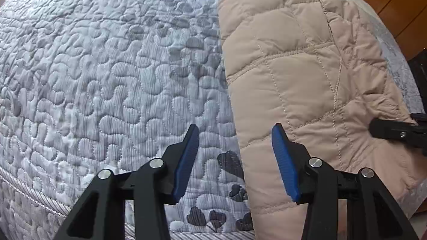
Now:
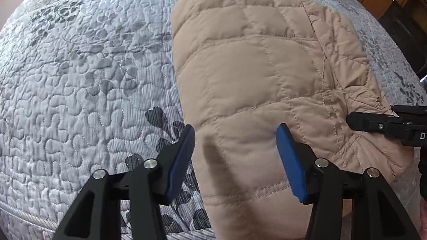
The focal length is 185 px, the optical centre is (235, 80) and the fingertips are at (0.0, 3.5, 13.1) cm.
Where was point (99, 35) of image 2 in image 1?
[182, 8]
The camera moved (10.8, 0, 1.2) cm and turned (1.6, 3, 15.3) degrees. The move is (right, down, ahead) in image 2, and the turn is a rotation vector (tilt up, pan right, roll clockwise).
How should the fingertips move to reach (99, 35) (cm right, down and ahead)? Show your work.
Same point in image 1: (182, 8)
Lens distortion: too large to triangulate
Estimated depth ≈ 23.7 cm
Right of the camera ≈ -22.3 cm
Down from the camera ≈ -7.4 cm
Offset = (right, down, depth) − fingertips = (-22.3, -7.4, 23.7) − (0.0, 3.5, 13.1) = (-22.3, -10.9, 10.6) cm
Between the fingers? no
